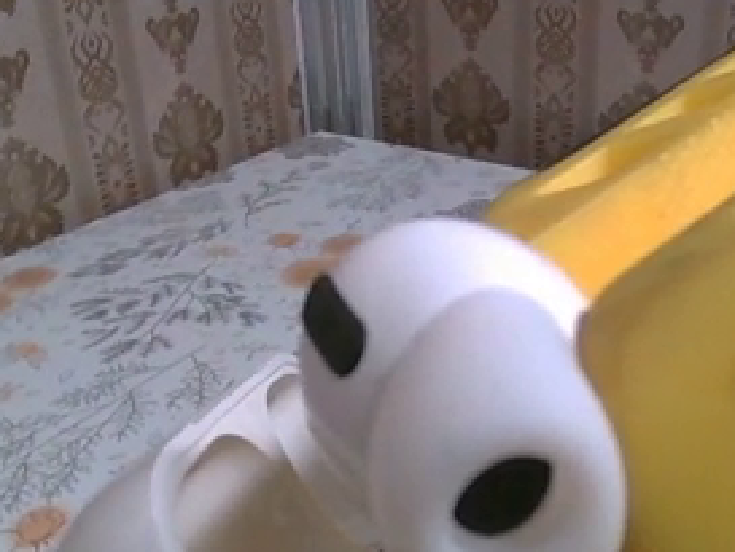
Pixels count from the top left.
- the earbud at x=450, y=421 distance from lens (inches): 1.7
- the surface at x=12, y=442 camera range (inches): 17.8
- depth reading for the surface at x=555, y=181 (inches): 3.2
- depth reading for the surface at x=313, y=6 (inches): 32.7
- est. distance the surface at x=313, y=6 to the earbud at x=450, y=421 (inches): 32.1
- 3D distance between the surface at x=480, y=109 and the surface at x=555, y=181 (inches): 29.1
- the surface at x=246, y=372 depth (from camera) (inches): 19.5
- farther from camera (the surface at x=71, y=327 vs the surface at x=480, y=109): surface at x=480, y=109
